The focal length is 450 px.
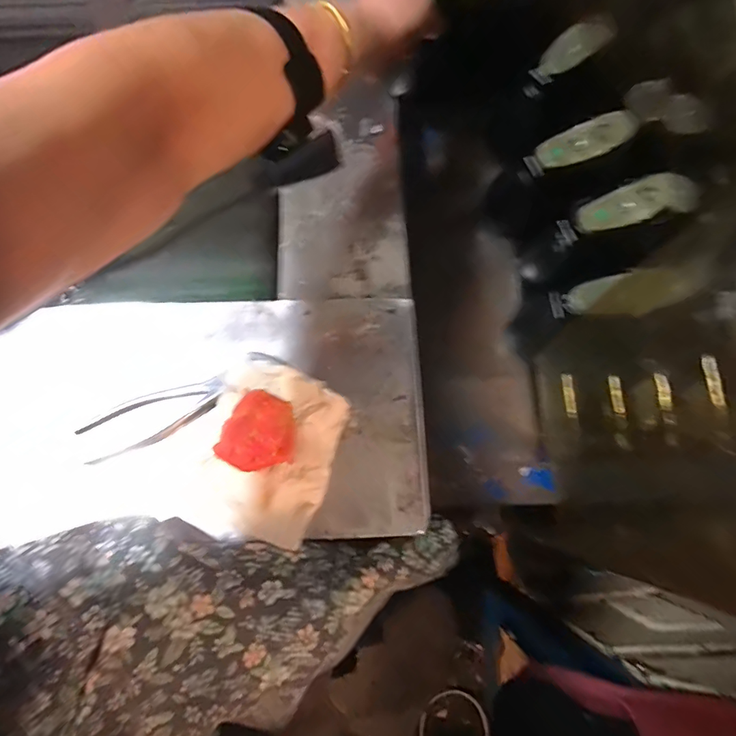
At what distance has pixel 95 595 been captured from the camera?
326 millimetres

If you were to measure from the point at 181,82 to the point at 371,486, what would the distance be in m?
0.32

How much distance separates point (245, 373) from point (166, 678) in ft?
0.78

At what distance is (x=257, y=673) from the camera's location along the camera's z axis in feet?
1.06

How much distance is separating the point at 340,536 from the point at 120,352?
0.874ft

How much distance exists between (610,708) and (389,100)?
691mm

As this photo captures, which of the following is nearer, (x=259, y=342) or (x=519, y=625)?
(x=259, y=342)

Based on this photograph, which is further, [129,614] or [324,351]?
[324,351]

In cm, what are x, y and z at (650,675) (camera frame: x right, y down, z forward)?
(31.0, 33.8, 49.8)

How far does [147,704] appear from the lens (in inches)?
12.61

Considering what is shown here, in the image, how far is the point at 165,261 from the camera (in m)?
0.47

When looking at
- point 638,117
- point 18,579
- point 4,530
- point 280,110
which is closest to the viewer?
point 280,110

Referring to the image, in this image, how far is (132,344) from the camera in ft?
1.41

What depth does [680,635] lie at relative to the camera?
0.63m

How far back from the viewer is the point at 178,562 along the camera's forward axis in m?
0.33

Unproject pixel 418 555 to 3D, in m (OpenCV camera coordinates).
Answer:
(0.045, 0.167, 0.404)

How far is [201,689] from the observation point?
0.32 metres

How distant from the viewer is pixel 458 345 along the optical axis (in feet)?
1.71

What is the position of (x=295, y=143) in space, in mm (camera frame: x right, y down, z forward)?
(-55, -171, 344)

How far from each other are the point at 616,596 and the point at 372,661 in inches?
19.25

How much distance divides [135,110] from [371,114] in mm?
386

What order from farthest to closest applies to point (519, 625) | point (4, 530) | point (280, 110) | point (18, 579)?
point (519, 625), point (4, 530), point (18, 579), point (280, 110)
